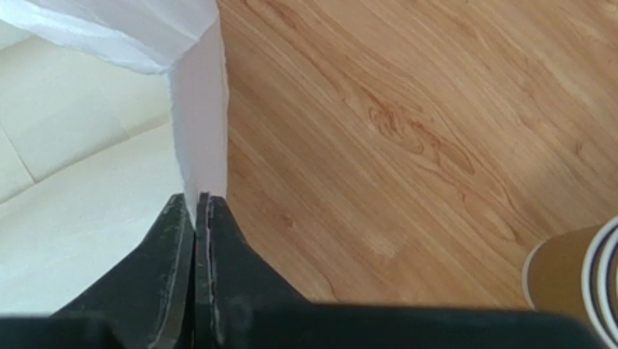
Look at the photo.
sensor-to-point at (235, 256) distance: 4 in
sensor-to-point at (271, 141) distance: 17 in
sensor-to-point at (523, 4) distance: 19 in
sensor-to-point at (371, 275) distance: 17 in
